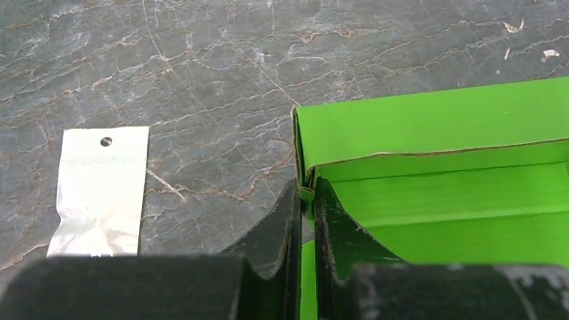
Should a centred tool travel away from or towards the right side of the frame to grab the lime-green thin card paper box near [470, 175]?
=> Towards
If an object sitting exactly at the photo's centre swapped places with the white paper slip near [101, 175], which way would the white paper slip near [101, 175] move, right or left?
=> Right
